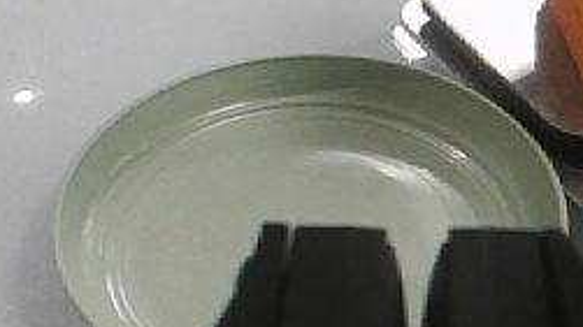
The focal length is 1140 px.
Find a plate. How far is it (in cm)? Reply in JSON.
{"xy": [289, 140], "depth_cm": 51.0}
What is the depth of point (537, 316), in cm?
9.8
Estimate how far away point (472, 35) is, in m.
0.53
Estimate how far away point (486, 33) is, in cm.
53.4
